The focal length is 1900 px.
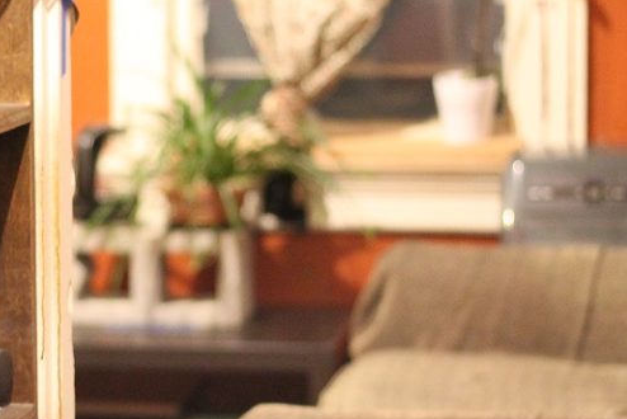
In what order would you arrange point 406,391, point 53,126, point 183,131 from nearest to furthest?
1. point 53,126
2. point 406,391
3. point 183,131

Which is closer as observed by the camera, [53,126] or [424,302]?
[53,126]

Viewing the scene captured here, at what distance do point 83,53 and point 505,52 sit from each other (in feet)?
3.50

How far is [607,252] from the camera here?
4277 mm

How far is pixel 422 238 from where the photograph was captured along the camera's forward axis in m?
4.84

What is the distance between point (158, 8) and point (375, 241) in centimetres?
81

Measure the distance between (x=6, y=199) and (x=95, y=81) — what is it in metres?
2.60

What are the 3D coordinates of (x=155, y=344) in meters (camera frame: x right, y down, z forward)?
(-0.36, 0.31, 4.31)

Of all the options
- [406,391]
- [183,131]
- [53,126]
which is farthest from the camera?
[183,131]

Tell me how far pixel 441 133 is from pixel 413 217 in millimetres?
257

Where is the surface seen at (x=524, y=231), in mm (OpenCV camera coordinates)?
(483, 51, 4396)

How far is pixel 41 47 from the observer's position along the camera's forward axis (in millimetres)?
2279

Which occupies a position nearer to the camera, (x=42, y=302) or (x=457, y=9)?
(x=42, y=302)

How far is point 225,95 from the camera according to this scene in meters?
4.99

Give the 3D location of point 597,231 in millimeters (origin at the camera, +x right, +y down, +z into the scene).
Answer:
(649, 51, 4406)

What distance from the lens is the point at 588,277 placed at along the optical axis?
4214 millimetres

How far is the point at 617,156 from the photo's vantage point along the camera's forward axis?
440 cm

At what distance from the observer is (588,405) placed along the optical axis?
3.74 metres

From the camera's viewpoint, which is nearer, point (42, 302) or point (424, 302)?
point (42, 302)

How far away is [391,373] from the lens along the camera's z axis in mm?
3988

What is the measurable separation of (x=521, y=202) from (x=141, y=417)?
1070mm

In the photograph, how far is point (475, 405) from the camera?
12.4ft

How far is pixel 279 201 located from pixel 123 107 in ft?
1.56
